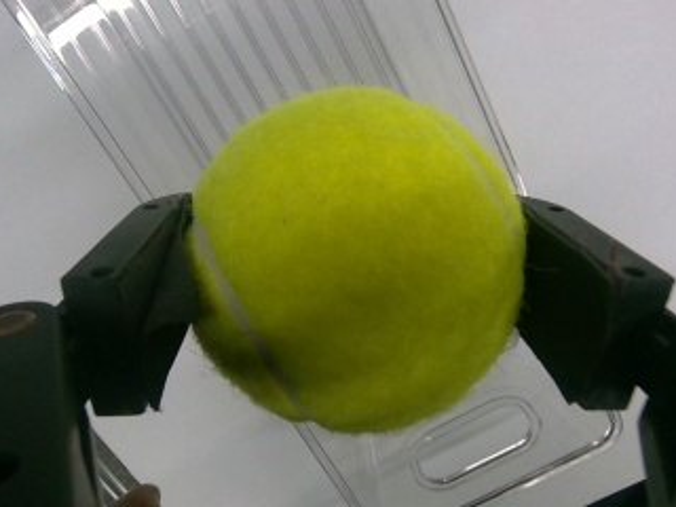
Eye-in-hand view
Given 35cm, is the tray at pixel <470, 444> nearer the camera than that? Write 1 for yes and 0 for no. 1
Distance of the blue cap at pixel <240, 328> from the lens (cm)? I don't see the blue cap anywhere in the frame.
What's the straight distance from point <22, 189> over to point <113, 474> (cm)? about 14.9cm
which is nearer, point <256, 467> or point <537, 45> point <537, 45>
